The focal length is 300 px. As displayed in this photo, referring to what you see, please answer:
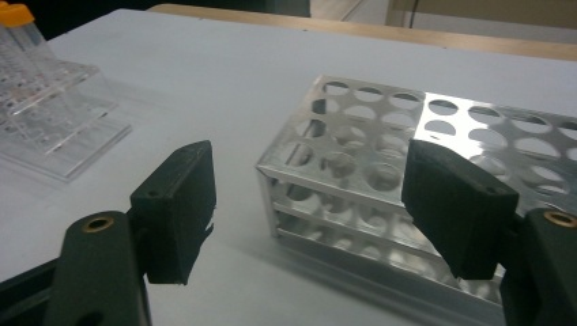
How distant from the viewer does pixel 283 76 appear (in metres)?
0.365

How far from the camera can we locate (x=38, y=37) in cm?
24.4

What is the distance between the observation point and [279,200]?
0.176 m

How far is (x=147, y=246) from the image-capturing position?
7.2 cm

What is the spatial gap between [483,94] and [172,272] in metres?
0.351

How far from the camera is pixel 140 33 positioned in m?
0.494

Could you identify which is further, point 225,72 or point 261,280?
point 225,72

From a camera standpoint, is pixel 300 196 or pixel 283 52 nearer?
pixel 300 196

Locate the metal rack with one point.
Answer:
(380, 169)

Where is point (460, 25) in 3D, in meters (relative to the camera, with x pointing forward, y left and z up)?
(1.841, -1.082, 0.866)

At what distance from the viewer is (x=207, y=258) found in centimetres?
20.3

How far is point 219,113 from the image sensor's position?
0.320 metres

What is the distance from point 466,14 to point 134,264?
163.0 cm

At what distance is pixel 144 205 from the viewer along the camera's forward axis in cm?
6.9

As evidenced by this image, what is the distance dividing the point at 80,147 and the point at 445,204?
1.060ft

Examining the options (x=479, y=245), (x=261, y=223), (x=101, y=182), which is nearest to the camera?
(x=479, y=245)

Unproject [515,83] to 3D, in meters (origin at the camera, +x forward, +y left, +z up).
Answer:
(0.323, -0.250, 0.087)

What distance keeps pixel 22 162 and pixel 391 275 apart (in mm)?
344
